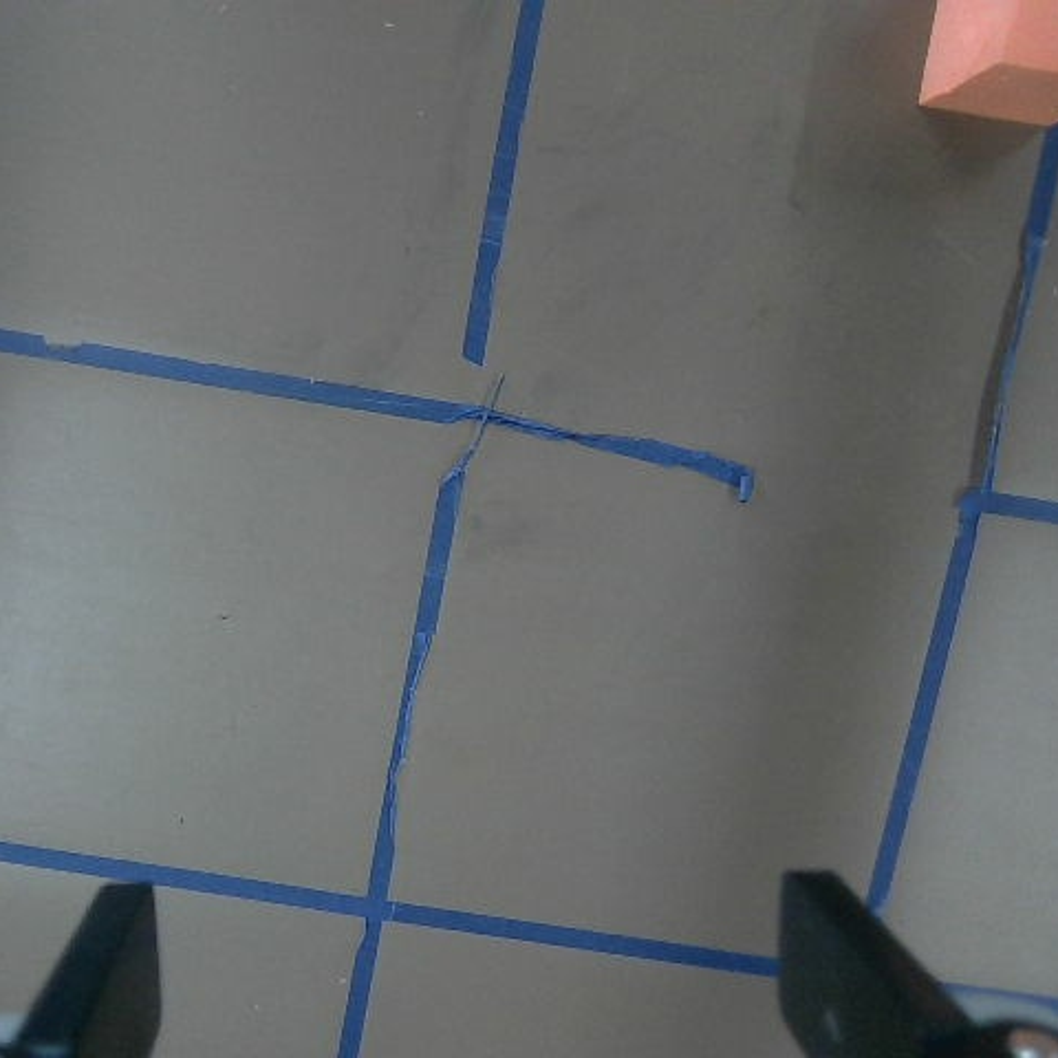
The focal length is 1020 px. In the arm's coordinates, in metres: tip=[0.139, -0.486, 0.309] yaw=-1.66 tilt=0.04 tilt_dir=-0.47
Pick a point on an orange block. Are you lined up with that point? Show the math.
Orange block: at (1008, 56)
Going straight down, the gripper lands at: (407, 615)
Error right in the picture: about 0.228 m
Error up in the picture: about 0.218 m
Picture right, in the arm's axes = (cos(yaw), sin(yaw)) = (cos(-1.66), sin(-1.66)) = (-0.089, -0.996)
Picture up, in the arm's axes = (-sin(yaw), cos(yaw)) = (0.996, -0.089)
Move = error right * picture right + error up * picture up = 0.228 * (-0.089, -0.996) + 0.218 * (0.996, -0.089) = (0.197, -0.246) m
New position = tip + move = (0.139, -0.486) + (0.197, -0.246) = (0.336, -0.732) m
Length of the move = sqrt(0.197^2 + (-0.246)^2) = 0.315 m
Lined up (within 0.02 m)? 0.315 >= 0.02, so no
